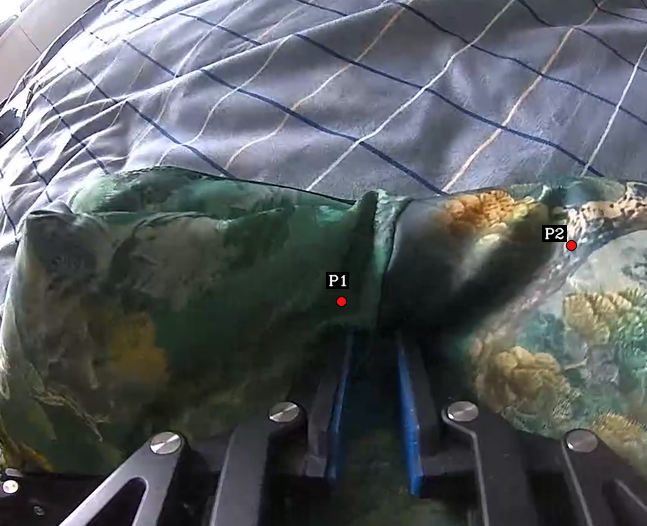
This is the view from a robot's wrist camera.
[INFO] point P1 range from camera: 5 inches
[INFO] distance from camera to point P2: 4 inches
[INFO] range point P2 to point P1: 3 inches
